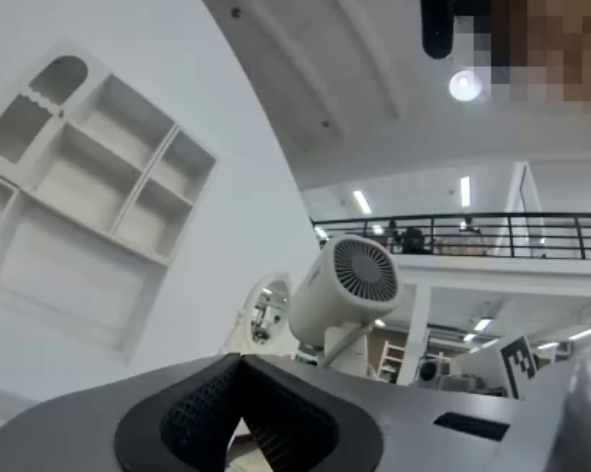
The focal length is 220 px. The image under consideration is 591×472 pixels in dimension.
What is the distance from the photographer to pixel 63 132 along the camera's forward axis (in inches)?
20.08

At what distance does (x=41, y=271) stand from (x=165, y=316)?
687 millimetres

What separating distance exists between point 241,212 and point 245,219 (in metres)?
0.066

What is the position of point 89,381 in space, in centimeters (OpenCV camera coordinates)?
(-95.9, 73.0, 62.4)

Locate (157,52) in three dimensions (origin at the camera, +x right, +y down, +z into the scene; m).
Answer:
(-0.772, -1.186, 0.965)

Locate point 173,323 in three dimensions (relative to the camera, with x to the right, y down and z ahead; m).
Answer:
(-0.678, 0.509, 1.054)

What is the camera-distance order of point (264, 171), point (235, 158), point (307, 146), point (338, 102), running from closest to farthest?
point (235, 158) → point (264, 171) → point (338, 102) → point (307, 146)

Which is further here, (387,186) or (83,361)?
(387,186)

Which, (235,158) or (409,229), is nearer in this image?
(235,158)

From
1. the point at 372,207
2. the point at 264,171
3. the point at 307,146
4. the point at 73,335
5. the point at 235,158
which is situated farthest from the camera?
the point at 372,207

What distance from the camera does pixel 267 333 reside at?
1720 mm

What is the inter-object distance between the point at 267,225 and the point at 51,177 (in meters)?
1.453

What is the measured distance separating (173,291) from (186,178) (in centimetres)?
67.6

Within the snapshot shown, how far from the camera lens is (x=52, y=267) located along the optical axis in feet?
1.905

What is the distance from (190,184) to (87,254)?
0.678 meters

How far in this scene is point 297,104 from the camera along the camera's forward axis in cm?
461.6

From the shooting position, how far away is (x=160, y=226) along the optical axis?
3.387 ft

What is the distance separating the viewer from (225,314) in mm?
1385

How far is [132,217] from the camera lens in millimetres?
906

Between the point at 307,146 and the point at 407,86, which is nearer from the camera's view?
the point at 407,86

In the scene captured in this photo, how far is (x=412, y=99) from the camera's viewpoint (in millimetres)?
4160

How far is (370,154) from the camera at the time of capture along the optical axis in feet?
17.421

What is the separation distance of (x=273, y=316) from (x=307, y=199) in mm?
4919
